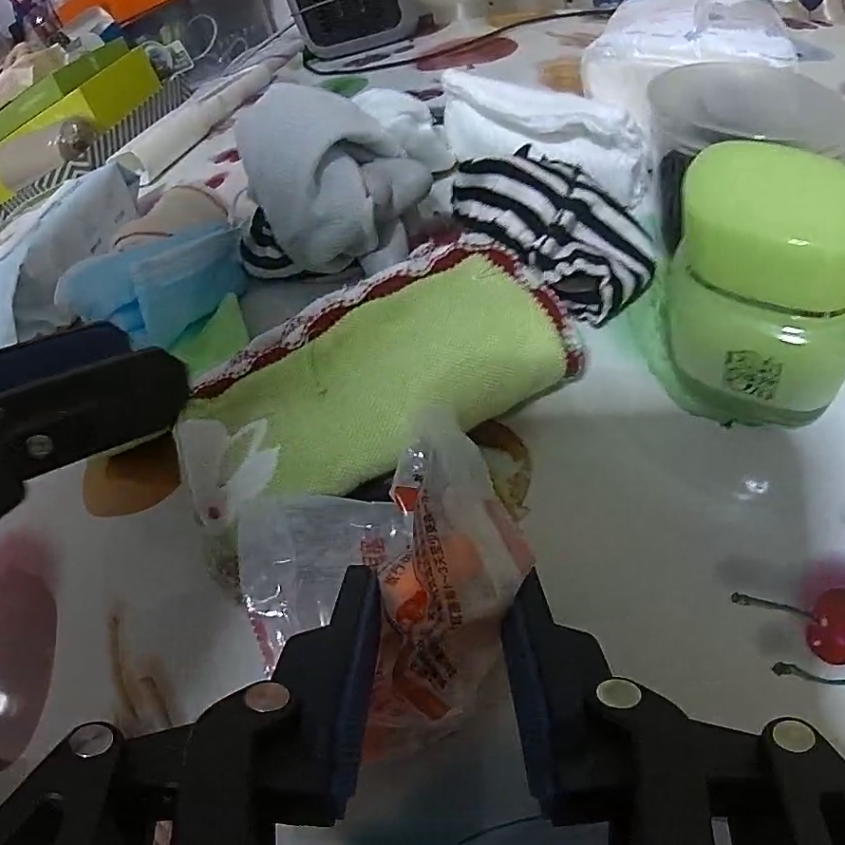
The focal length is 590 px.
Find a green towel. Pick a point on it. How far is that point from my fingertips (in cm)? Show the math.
Where the fingertips would meet: pixel (438, 598), depth ≈ 12.9 cm
Green towel: pixel (456, 329), depth ≈ 15.1 cm
Ahead = object depth - fingertip depth = 15.1 - 12.9 = 2.2 cm
Right of the fingertips ≈ 0.5 cm
Down from the fingertips ≈ -6.5 cm
Straight-line distance = √(ahead² + right² + down²) = √(2.2² + 0.5² + (-6.5)²) = 6.9 cm
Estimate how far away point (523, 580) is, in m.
0.109
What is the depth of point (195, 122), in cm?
41.9
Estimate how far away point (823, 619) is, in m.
0.108
